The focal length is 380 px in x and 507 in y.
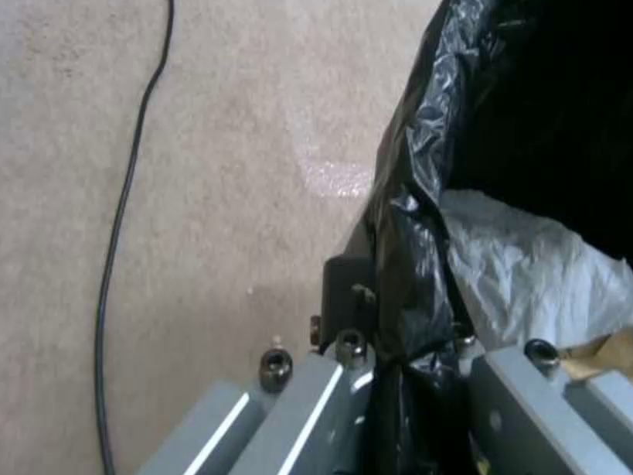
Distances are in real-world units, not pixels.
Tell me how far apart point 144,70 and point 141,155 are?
96mm

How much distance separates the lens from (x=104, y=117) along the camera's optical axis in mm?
432

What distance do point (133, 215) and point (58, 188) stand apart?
0.07m

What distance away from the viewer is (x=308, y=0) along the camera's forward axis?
2.168 ft

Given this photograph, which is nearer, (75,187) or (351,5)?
(75,187)

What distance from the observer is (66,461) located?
0.33 m

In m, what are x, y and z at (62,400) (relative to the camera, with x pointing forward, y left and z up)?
(0.335, 0.225, -0.108)

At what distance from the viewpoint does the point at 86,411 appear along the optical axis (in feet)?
1.12

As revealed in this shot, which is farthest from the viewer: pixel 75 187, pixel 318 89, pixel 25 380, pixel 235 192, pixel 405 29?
pixel 405 29

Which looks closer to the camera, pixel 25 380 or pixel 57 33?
pixel 25 380

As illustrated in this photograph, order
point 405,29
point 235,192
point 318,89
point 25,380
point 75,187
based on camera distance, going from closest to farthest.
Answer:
point 25,380 → point 75,187 → point 235,192 → point 318,89 → point 405,29

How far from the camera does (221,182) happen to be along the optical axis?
1.541 feet

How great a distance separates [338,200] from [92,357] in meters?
0.33

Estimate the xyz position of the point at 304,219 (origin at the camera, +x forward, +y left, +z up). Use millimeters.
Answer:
(506, 16, 18)

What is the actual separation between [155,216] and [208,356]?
131 millimetres

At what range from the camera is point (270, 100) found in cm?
54.7

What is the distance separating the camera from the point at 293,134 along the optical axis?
21.48 inches

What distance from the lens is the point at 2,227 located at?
0.36 m

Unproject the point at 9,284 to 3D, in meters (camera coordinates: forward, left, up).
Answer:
(0.345, 0.279, -0.032)

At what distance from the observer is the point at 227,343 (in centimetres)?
40.9

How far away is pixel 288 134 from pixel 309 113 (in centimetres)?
5.2

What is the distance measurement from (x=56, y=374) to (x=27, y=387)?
22mm
